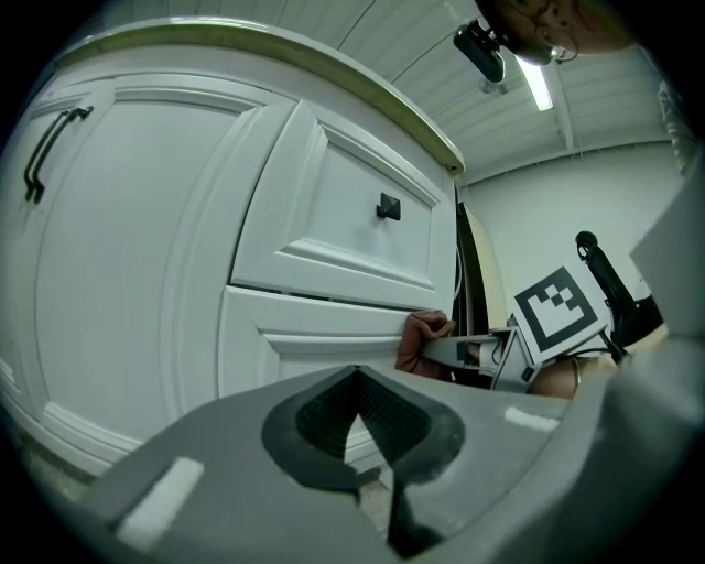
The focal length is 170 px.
nearer to lens (the surface at <495, 245> / the surface at <465, 339>)	the surface at <465, 339>
the surface at <234, 210> camera range	113 mm
camera range to the surface at <297, 312>	138 mm
viewer distance to the surface at <334, 358>	162 mm
nearer to lens (the surface at <396, 413> / the surface at <456, 181>)	the surface at <396, 413>
